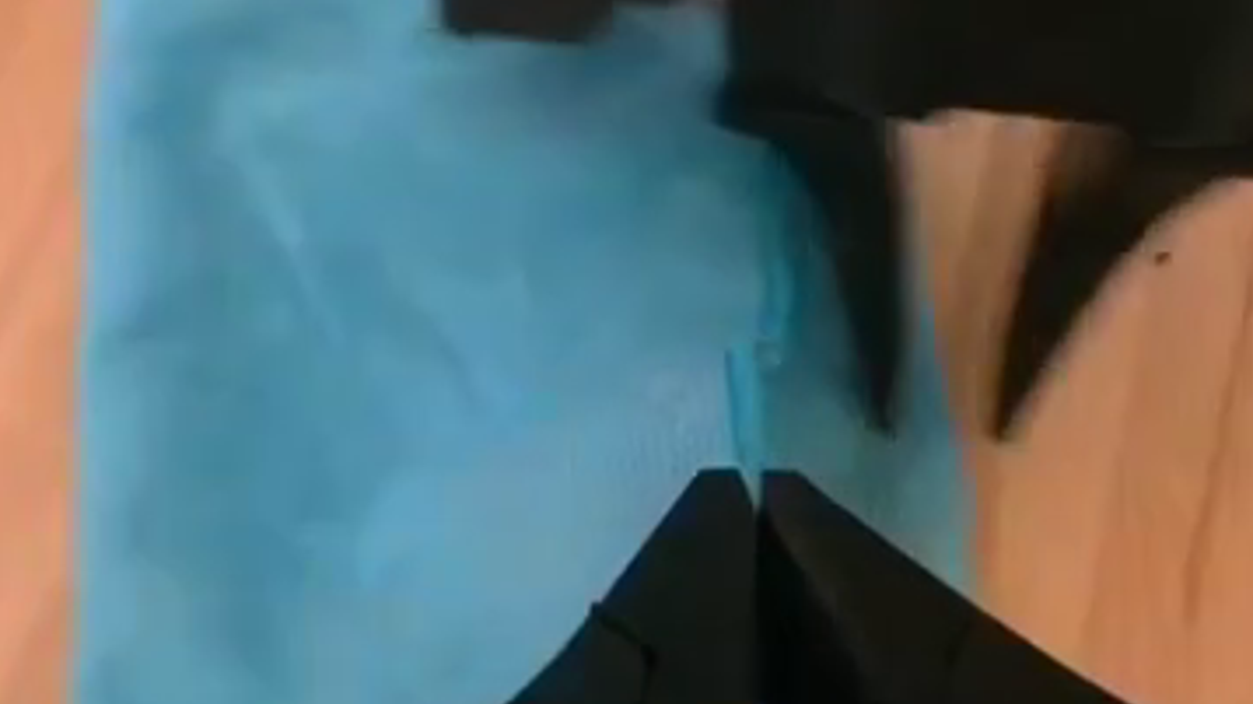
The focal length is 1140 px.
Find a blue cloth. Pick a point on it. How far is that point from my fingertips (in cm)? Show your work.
Where the fingertips would meet: pixel (754, 530), depth ≈ 11.0 cm
Blue cloth: pixel (467, 306), depth ≈ 20.8 cm
Forward = object depth - fingertip depth = 20.8 - 11.0 = 9.8 cm
Right of the fingertips ≈ -4.4 cm
Down from the fingertips ≈ -2.4 cm
Distance = √(forward² + right² + down²) = √(9.8² + (-4.4)² + (-2.4)²) = 11.0 cm
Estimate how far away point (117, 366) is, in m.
0.19
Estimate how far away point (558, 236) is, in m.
0.21
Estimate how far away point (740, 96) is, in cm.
18.0
